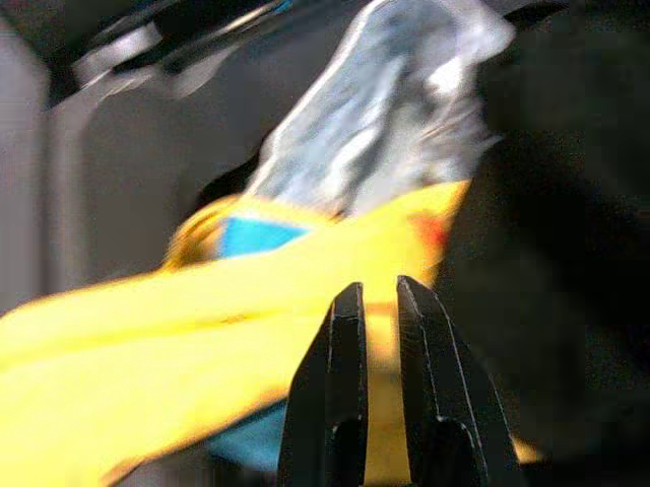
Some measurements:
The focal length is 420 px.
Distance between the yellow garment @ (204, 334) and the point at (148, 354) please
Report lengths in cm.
1.6cm
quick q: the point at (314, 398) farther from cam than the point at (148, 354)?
no
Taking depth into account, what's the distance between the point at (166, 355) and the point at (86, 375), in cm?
2.0cm
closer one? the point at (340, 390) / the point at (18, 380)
the point at (340, 390)
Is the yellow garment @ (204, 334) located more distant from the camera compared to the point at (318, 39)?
no
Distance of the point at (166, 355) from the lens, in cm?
11.1cm
